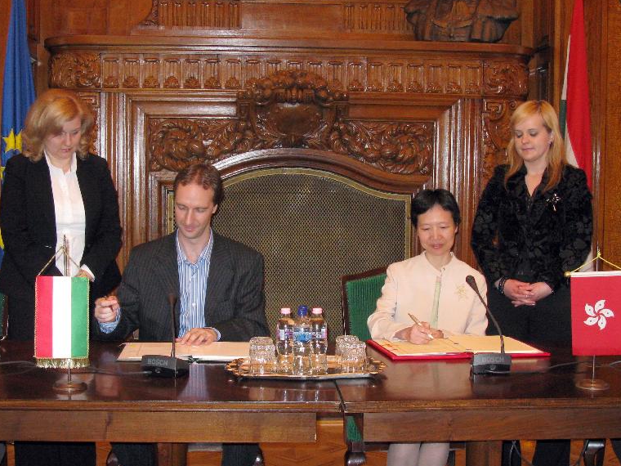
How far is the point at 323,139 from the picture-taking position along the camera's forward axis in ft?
14.1

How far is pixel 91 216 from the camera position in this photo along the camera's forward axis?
3151mm

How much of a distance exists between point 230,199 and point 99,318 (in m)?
1.99

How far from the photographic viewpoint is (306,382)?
1978 mm

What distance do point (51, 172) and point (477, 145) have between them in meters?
2.27

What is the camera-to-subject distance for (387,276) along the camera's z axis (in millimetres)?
2902

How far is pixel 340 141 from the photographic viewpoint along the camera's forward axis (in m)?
4.32

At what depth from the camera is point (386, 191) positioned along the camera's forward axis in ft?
14.5

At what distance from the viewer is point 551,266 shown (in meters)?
3.03

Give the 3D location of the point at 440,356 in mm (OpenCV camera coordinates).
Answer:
(374, 358, 2287)

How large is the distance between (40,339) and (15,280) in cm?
113

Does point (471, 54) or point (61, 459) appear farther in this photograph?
point (471, 54)

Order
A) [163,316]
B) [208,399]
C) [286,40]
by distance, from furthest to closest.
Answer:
1. [286,40]
2. [163,316]
3. [208,399]

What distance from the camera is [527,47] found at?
14.3 feet

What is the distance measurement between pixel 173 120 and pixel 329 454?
6.28ft

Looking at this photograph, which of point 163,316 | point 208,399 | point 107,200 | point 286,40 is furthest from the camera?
point 286,40

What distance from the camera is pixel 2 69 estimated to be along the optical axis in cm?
407

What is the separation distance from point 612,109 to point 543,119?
1323 mm

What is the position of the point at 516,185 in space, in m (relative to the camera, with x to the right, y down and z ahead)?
(0.83, -0.19, 3.18)

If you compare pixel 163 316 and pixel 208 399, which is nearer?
pixel 208 399

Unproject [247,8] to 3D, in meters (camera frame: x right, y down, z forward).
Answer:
(-0.34, -1.23, 4.35)

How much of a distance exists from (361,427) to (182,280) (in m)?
1.12
